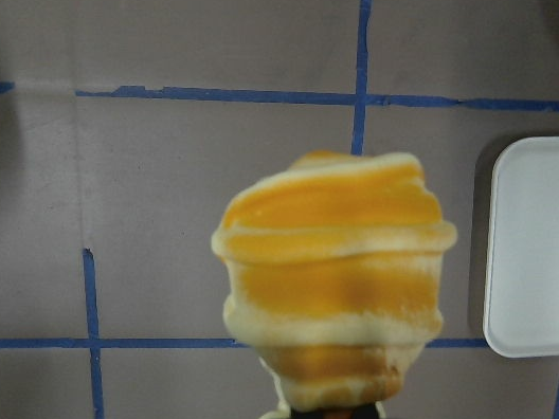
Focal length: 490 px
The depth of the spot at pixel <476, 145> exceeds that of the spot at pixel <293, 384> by 333 millimetres.
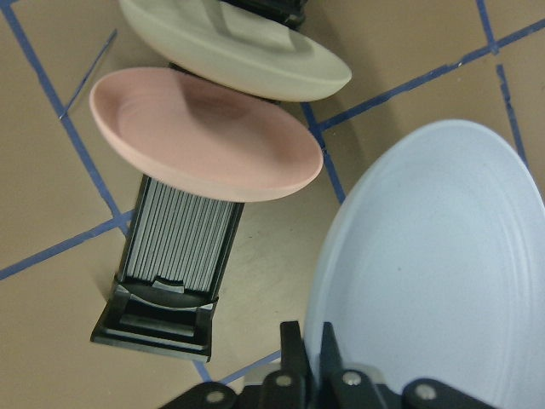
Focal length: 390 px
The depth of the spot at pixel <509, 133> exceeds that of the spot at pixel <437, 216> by 303 millimetres.
